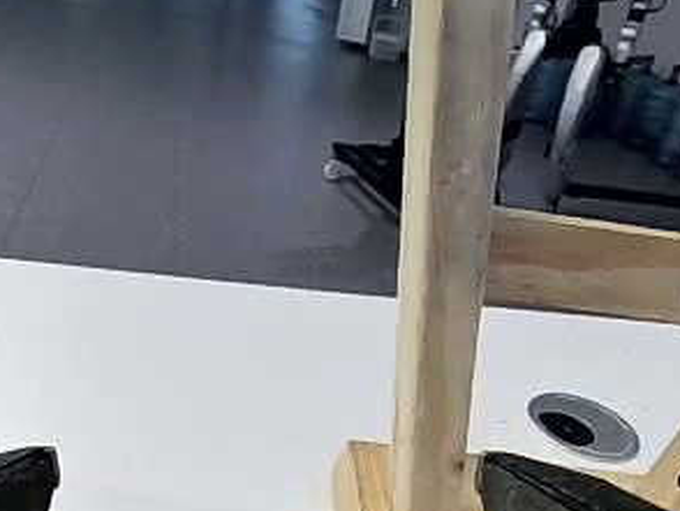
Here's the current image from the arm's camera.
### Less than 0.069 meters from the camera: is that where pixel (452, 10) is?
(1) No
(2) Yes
(1) No

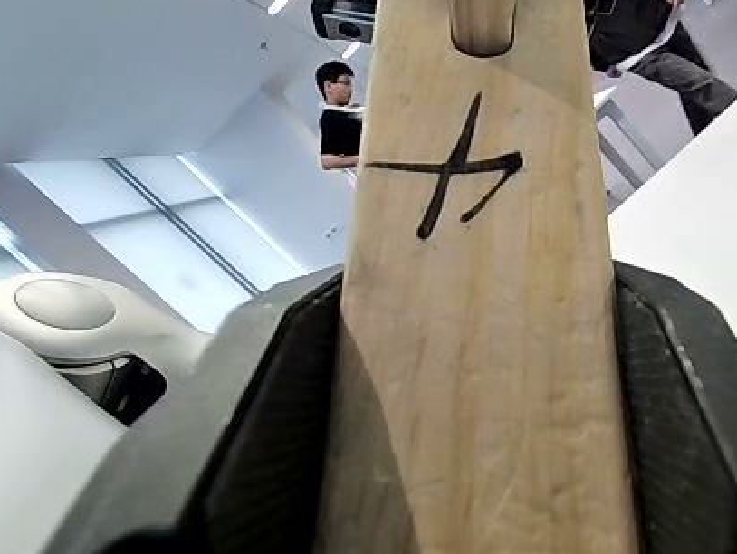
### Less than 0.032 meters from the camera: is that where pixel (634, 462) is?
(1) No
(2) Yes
(1) No

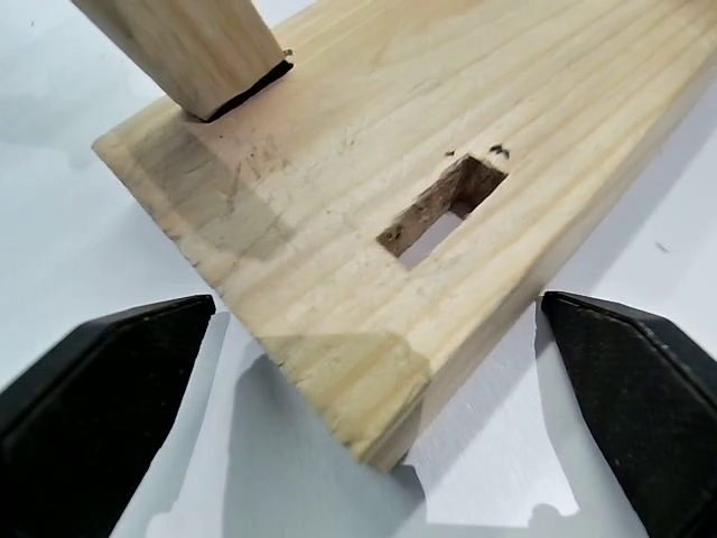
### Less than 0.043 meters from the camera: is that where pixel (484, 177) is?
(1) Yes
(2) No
(2) No

